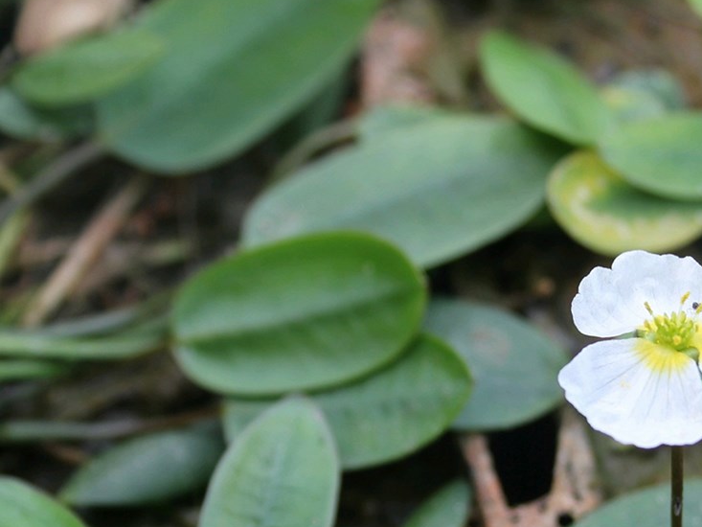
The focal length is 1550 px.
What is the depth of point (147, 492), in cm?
11.2
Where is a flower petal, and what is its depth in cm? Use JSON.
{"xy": [638, 394], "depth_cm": 8.6}
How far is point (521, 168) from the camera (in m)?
0.125
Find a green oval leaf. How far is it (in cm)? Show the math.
Pixel: (416, 187)
Edge pixels: (246, 218), (551, 167)
Apparent span = sqrt((551 - 246)^2 + (218 - 167)^2) = 309 px
True span ≈ 2.5 cm
Depth = focal length * true span / apparent span = 1550 * 2.5 / 309 = 12.5 cm
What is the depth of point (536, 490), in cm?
11.4
